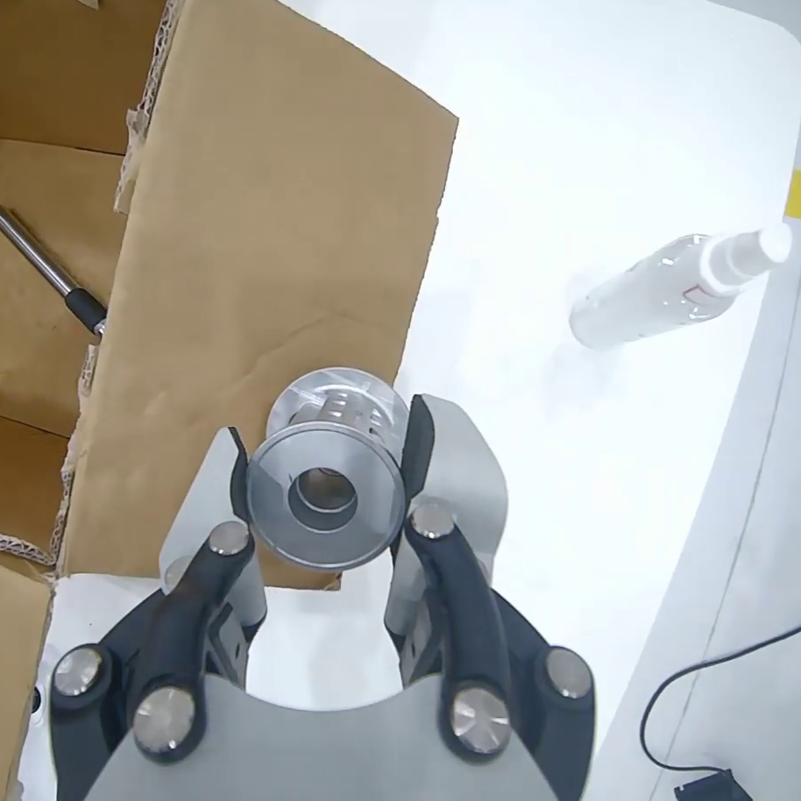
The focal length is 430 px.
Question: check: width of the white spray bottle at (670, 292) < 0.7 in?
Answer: No

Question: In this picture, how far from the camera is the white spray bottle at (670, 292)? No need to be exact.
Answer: About 18 cm.

